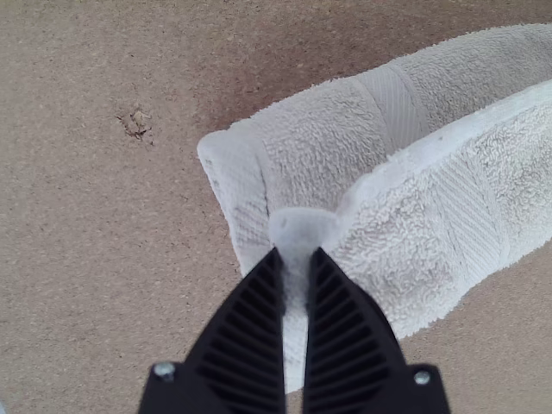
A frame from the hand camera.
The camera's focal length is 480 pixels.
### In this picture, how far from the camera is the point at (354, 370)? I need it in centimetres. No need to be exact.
I'd say 9 cm.

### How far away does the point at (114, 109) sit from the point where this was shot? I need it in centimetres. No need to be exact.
Somewhere near 19 cm.

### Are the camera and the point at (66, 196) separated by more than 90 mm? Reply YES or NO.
YES

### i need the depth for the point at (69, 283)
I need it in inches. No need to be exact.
That's 7 in.

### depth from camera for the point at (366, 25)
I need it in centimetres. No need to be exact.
Around 21 cm.

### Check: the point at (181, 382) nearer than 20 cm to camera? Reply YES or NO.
YES

